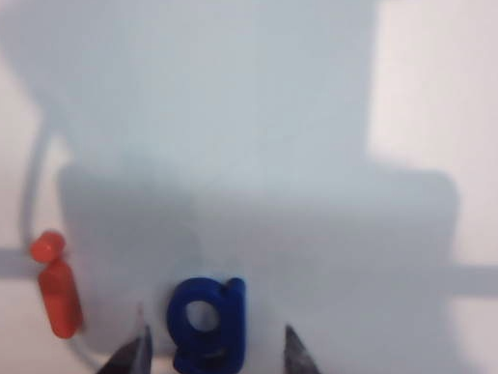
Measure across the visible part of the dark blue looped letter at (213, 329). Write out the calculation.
Real span: about 2.3 cm
Opposite edges: (168, 329), (244, 329)
Span in the image = 244 - 168 = 76 px
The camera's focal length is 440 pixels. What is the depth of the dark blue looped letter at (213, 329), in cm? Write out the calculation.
Distance = focal length * real span / span in the image = 440 * 2.3 / 76 = 13.3 cm
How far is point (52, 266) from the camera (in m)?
0.125
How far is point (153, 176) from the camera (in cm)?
11.7
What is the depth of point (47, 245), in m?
0.121
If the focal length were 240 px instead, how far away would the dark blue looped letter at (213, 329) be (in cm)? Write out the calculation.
Distance = focal length * real span / span in the image = 240 * 2.3 / 76 = 7.3 cm
